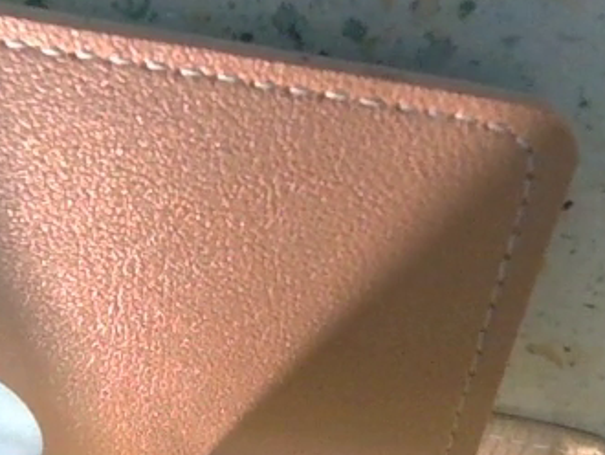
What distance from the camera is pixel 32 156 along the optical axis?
2.71 inches

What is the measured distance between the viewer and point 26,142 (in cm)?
6.8

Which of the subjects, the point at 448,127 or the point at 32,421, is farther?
the point at 32,421

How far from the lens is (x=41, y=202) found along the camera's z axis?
7.1 centimetres

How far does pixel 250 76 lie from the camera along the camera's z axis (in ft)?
0.20

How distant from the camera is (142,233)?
0.07 m

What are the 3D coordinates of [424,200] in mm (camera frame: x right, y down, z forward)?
(11, -2, 64)

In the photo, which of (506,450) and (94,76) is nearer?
(94,76)

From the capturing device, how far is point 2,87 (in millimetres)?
66

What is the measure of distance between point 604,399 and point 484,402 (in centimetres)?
1.6

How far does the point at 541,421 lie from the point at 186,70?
0.187 feet

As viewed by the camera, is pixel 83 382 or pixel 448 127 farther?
pixel 83 382

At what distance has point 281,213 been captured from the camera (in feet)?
0.22

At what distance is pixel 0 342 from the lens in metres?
0.08

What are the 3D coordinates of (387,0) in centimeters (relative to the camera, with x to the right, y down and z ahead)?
(0.8, -2.0, 6.3)

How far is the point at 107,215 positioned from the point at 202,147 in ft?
0.04

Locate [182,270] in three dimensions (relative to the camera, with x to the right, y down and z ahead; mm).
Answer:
(-12, 4, 73)

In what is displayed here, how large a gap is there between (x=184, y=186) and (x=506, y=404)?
4.6 cm

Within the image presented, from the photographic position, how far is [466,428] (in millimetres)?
78

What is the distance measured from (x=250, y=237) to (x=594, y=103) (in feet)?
0.11
